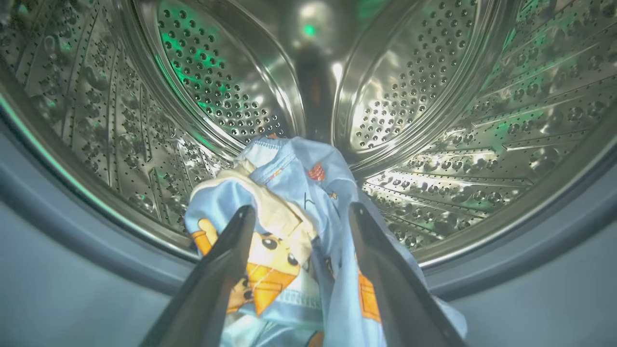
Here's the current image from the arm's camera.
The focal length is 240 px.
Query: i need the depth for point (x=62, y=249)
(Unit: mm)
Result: 105
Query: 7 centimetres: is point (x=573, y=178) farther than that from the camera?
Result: Yes
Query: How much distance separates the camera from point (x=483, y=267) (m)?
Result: 0.155
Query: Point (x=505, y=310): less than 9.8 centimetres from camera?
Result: No
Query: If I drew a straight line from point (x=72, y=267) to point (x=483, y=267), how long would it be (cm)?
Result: 23.2
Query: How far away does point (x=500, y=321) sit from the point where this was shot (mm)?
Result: 129
